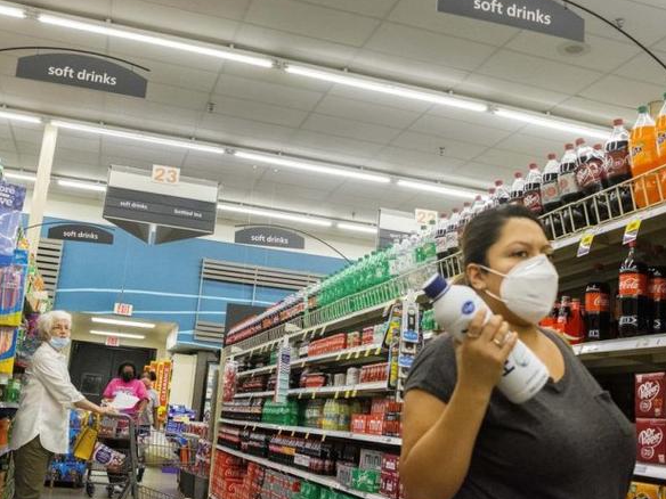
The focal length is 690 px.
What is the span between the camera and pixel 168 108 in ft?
35.2

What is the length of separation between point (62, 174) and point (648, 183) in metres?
13.7

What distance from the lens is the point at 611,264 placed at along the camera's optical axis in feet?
9.99

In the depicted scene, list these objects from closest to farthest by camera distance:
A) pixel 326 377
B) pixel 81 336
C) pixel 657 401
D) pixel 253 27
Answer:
1. pixel 657 401
2. pixel 326 377
3. pixel 253 27
4. pixel 81 336

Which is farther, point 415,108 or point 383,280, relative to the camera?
point 415,108

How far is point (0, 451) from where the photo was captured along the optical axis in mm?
5039

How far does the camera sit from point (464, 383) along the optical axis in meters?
1.20

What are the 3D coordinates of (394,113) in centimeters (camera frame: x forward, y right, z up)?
(1015, 89, 199)

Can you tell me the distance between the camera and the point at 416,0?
7382 millimetres

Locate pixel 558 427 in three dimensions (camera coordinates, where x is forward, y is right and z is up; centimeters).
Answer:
(128, 42, -33)

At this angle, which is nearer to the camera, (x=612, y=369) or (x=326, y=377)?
(x=612, y=369)

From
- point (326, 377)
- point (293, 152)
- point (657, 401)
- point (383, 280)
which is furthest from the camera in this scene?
point (293, 152)

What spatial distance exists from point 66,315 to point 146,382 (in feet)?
23.6

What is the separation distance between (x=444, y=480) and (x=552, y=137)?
10.0m

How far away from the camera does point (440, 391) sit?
130 cm

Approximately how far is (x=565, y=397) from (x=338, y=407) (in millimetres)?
4017

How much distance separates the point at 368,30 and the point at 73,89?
4.83m

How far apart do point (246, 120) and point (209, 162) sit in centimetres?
226

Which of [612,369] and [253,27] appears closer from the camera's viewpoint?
[612,369]

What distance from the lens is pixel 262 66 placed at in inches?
358

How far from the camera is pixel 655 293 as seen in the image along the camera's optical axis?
2.43 metres

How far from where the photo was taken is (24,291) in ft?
15.1

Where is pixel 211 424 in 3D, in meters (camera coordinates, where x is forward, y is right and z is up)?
(9.93, -1.74, -2.51)
